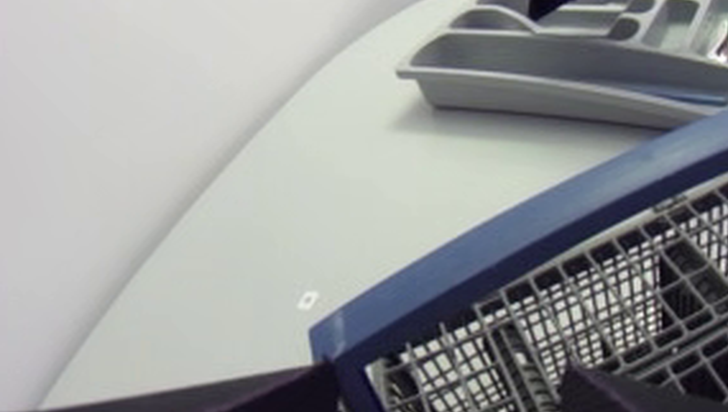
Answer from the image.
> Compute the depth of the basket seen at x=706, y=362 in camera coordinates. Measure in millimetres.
185 mm
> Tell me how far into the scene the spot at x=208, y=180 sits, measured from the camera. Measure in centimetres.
73.8 cm
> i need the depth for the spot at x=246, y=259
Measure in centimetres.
56.4 cm
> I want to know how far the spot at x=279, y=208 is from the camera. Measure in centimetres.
60.8 cm
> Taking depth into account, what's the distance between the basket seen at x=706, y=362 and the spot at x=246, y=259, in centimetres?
45.1 cm
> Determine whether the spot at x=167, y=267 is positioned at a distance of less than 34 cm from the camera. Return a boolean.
False
